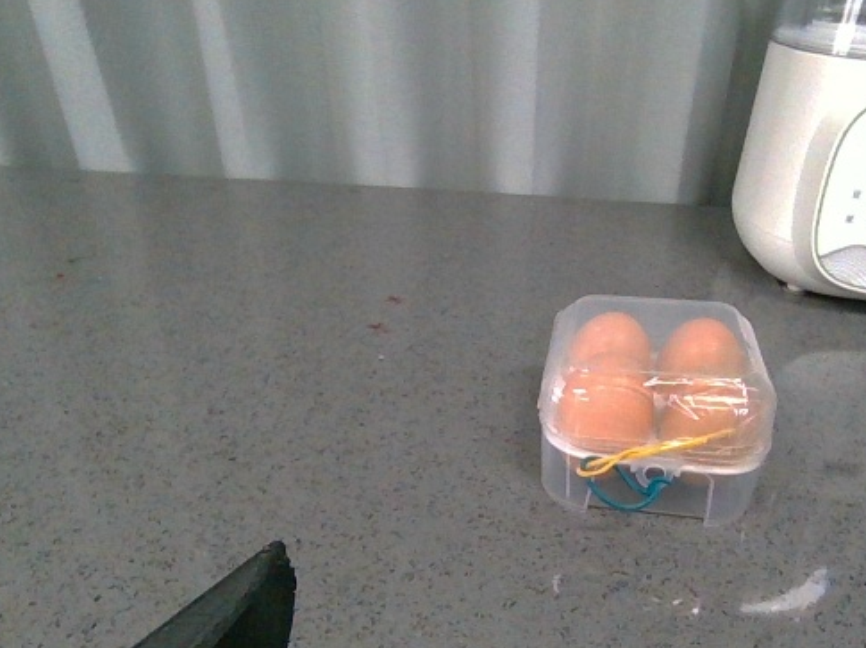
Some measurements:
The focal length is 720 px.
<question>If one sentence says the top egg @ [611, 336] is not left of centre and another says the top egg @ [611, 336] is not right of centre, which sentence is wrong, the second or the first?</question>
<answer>The second</answer>
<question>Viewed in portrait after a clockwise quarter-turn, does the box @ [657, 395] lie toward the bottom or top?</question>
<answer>Bottom</answer>
